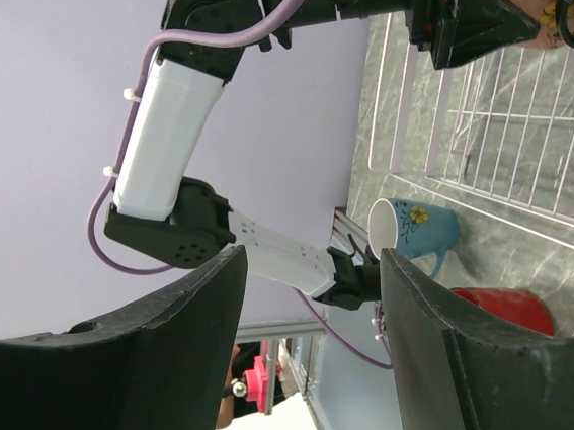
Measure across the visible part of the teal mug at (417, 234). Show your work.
Actual size ≈ 11.7 cm
Endpoints: (368, 217), (450, 247)
Apparent size = √((450 − 368)² + (247 − 217)²) = 87 px
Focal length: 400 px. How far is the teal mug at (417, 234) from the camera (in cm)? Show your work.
Distance = focal length × actual size / apparent size = 400 × 11.7 / 87 = 53.8 cm
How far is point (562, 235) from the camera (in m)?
0.392
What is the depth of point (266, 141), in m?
0.852
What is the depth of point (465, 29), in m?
0.296
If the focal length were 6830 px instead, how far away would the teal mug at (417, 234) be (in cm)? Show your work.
Distance = focal length × actual size / apparent size = 6830 × 11.7 / 87 = 918.5 cm
